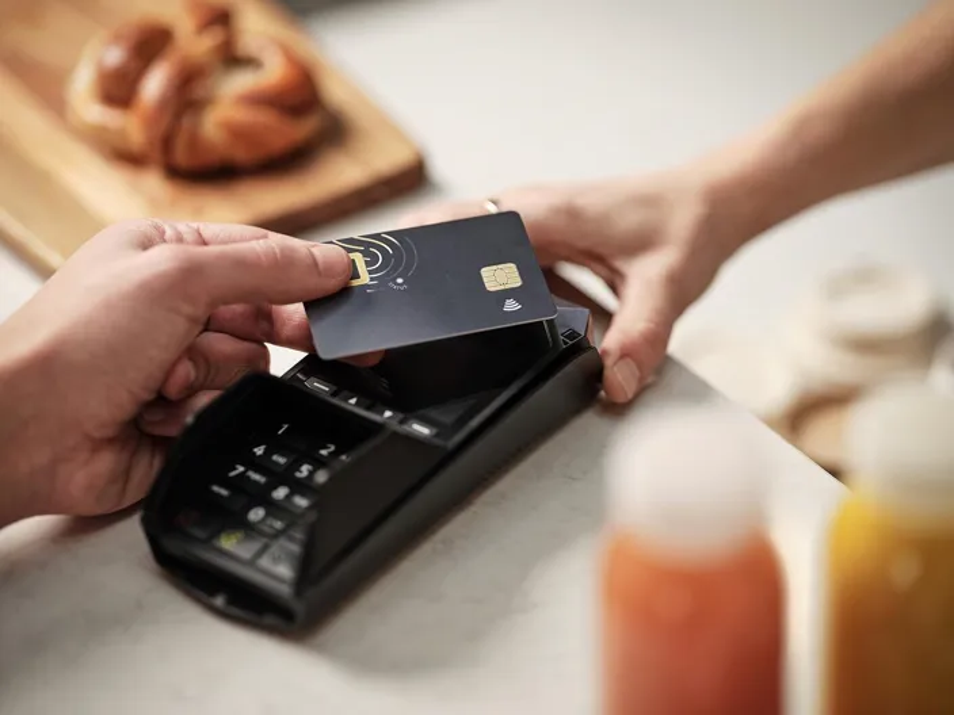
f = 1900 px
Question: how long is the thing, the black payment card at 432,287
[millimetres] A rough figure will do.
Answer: ~85 mm.

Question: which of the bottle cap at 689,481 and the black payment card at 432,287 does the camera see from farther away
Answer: The black payment card.

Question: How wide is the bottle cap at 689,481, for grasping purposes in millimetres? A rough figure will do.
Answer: ~40 mm.

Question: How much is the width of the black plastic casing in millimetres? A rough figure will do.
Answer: ~74 mm.

